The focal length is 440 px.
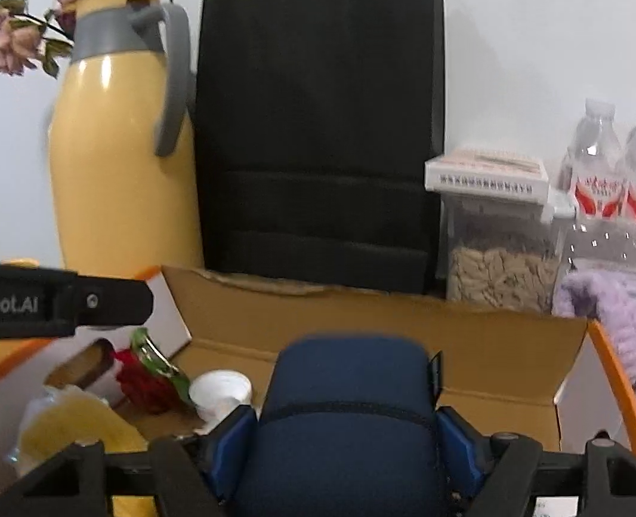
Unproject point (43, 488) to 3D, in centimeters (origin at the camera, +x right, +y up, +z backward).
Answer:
(-5.4, -4.1, -6.4)

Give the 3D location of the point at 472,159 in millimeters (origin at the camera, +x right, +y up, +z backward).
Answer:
(136, 91, -374)

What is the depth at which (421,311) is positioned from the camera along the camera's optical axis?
27.8 cm

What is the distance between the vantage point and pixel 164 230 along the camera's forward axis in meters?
0.358

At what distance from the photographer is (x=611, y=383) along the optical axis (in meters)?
0.186

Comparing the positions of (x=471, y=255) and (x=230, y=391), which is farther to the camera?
(x=471, y=255)

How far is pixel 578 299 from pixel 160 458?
0.312 m

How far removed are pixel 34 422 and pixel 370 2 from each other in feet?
1.269

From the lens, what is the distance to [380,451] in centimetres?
10.5

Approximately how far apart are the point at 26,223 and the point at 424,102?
32.34 inches

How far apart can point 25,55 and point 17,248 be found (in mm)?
581

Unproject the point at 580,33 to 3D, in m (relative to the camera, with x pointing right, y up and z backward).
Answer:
(0.272, 0.251, -0.369)

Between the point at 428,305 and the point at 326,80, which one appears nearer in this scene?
the point at 428,305

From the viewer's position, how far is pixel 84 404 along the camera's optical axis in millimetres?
159

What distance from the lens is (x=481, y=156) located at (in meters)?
0.384

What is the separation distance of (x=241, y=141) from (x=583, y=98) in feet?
1.197

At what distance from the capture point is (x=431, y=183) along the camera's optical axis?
1.087 feet

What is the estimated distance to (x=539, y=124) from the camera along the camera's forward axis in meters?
0.421

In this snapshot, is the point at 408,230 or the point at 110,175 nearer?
the point at 110,175

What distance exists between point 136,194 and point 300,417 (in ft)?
0.904

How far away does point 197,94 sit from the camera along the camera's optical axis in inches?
17.51

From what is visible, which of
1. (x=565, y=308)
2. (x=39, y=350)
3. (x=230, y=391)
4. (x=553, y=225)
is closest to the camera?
(x=39, y=350)

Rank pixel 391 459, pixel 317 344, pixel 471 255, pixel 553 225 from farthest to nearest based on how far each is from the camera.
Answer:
1. pixel 471 255
2. pixel 553 225
3. pixel 317 344
4. pixel 391 459
